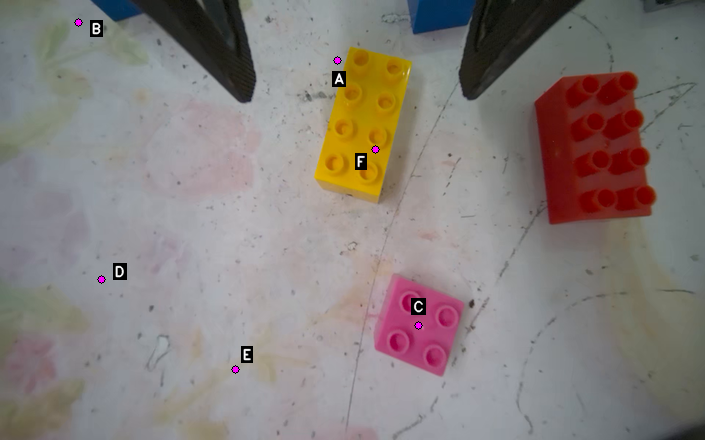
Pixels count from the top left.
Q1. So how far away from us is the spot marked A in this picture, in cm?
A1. 14.1 centimeters

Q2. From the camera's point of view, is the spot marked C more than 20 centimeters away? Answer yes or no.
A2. no

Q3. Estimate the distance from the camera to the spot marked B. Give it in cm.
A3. 14.9 centimeters

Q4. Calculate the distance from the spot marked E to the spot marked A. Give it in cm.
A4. 16.7 centimeters

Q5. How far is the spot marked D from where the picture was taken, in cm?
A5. 13.5 centimeters

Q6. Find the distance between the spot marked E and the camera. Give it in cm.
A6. 12.9 centimeters

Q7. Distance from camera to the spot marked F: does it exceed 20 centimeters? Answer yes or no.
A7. no

